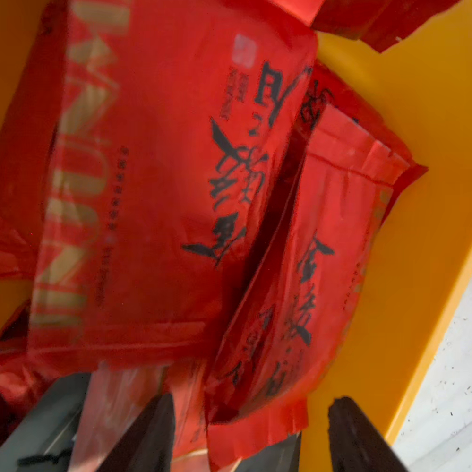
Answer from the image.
If the image were flipped top to bottom before planning, on which side, left or right, would the red tea bag located at column 13, row 200 appear? left
Suppose a toy car drives from the red tea bag located at column 13, row 200 straight to the photo's left side. Does it have to cross the middle of the photo? no
